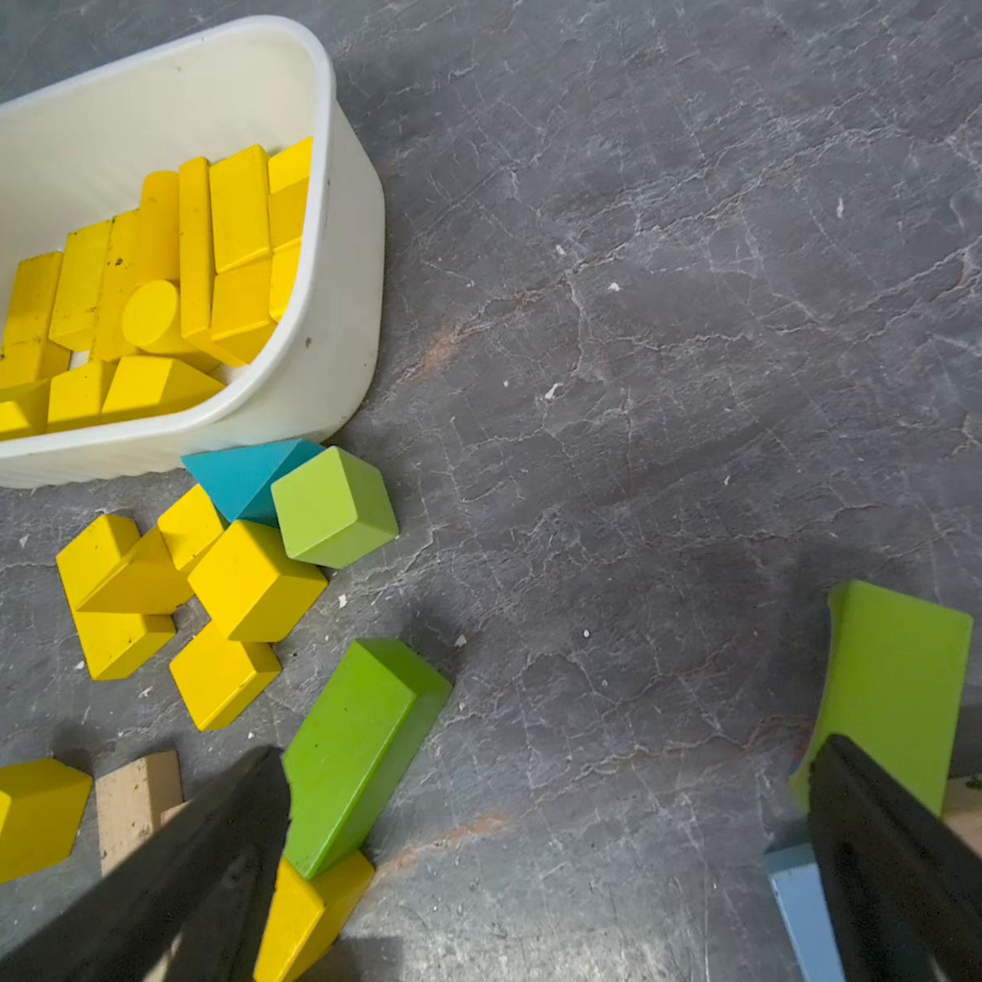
If the cube at pixel <16, 809> were knocked directly away from the green block at pixel <900, 639>, would it slide toward the right or left edge of the picture? Answer: Left.
After turning the image a quarter turn clockwise, would the cube at pixel <16, 809> sit above or below the green block at pixel <900, 639>? Answer: Above.
